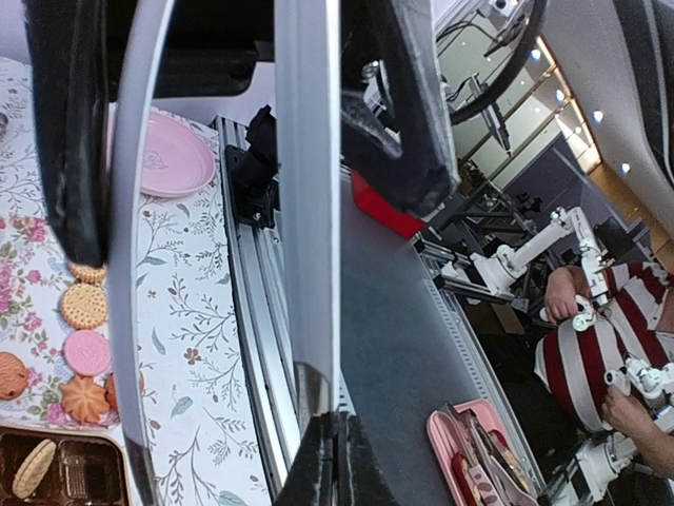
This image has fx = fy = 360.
Input: Tell me which of the spot at (229, 300) and the spot at (221, 483) sits nearer to the lens.
Output: The spot at (221, 483)
Input: distance from camera to the spot at (582, 151)? I need it in centimetres.
Output: About 453 cm
Input: Along the viewing direction, how far away is the spot at (191, 45)? I need it in centimetres.
Output: About 9 cm
Input: distance from camera to the spot at (627, 114)? I need it in centimetres.
Output: About 325 cm
Input: In terms of distance from the camera, by what margin does the spot at (521, 151) exceed the spot at (608, 60)? I need it in centimetres.
Output: About 186 cm
